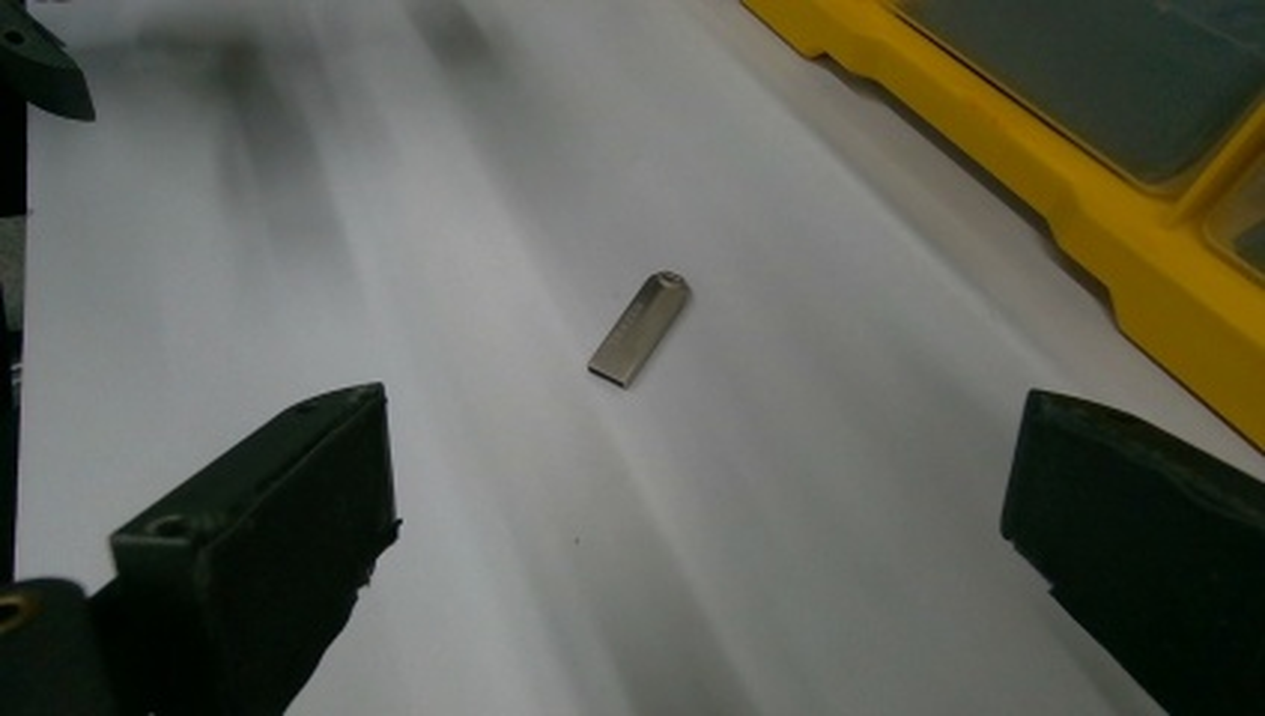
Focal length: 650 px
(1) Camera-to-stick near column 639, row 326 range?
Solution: 18.4 cm
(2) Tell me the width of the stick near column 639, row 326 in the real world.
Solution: 1.4 cm
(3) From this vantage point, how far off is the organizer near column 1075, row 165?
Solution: 17.2 cm
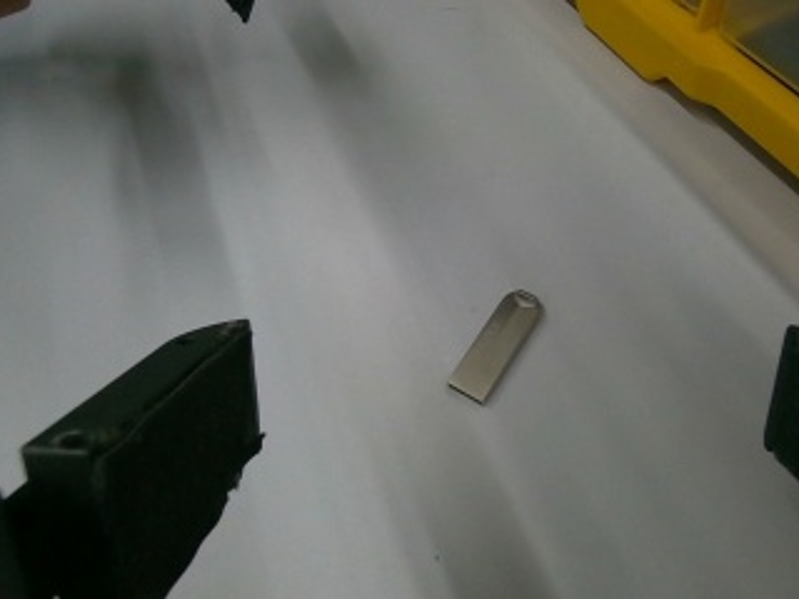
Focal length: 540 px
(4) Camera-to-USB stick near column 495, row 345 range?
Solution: 16.6 cm
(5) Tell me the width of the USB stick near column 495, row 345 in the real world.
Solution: 1.2 cm
